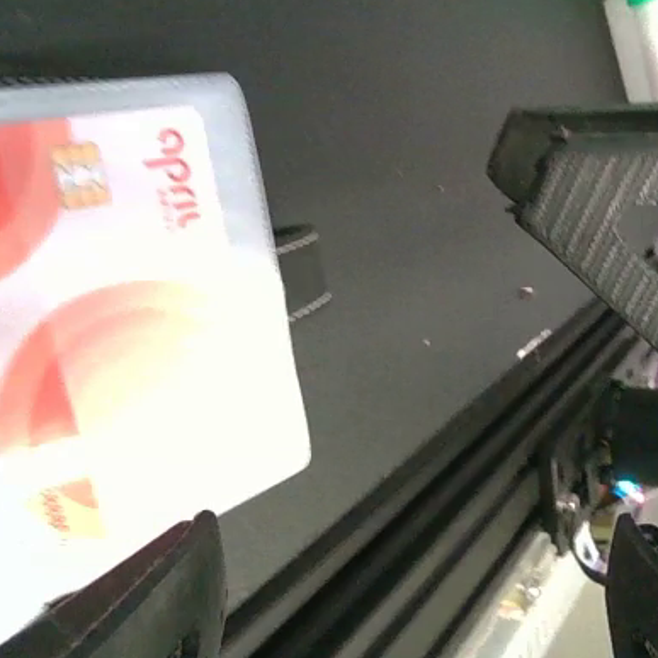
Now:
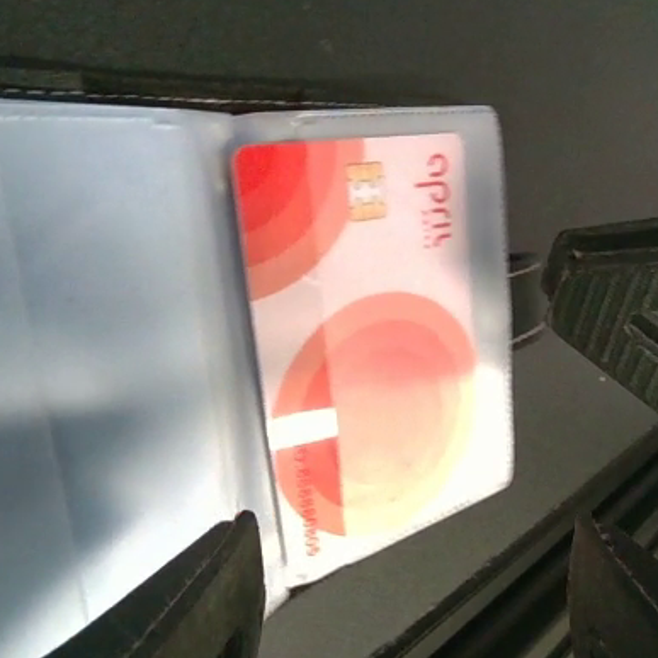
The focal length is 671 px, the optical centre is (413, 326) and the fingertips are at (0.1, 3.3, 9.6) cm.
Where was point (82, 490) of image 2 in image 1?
out of view
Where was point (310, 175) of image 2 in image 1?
[1, 162]
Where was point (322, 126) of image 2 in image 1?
[12, 107]
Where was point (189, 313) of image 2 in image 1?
out of view
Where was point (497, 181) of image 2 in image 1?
[246, 153]
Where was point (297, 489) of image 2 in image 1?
[40, 497]
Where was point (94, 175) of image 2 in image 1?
out of view
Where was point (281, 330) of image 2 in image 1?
out of view
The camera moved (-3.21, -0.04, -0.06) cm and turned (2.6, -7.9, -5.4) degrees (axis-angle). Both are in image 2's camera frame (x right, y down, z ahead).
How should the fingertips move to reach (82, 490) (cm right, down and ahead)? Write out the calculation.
Same point in image 1: out of view, so can't triangulate
Estimated depth ~ 9.7 cm
Right of the camera = (x - centre x) * depth / focal length = (82 - 413) * 9.7 / 671 = -4.8 cm
Down from the camera = (y - centre y) * depth / focal length = (490 - 326) * 9.7 / 671 = 2.4 cm
From the fingertips = (right, down, depth) - fingertips = (-4.8, 2.4, 9.7) - (0.1, 3.3, 9.6) = (-4.9, -0.9, 0.1) cm
Between the fingers? maybe
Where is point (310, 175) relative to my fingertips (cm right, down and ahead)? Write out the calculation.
Same point in image 1: (1, 162)
Lens distortion: small
Corrected for the turn = (1, 162) rotated by (-2.6, 7.9, 5.4) degrees = (137, 173)
Disparity in x = 137 - 310 = -173 px
Pixels from centre = 137 - 413 = -276 px
Depth = (focal length * move right - pixels from centre * move ahead) / disparity = (671 * (-3.21) - (-276) * (-0.06)) / (-173) = (-2153.91 - 16.56) / (-173) = -2170.47 / (-173) = 12.5 cm
Right of the camera = (x - centre x) * depth / focal length = (310 - 413) * 12.5 / 671 = -1.9 cm
Down from the camera = (y - centre y) * depth / focal length = (175 - 326) * 12.5 / 671 = -2.8 cm
From the fingertips = (right, down, depth) - fingertips = (-1.9, -2.8, 12.5) - (0.1, 3.3, 9.6) = (-2.0, -6.1, 2.9) cm
Between the fingers? no
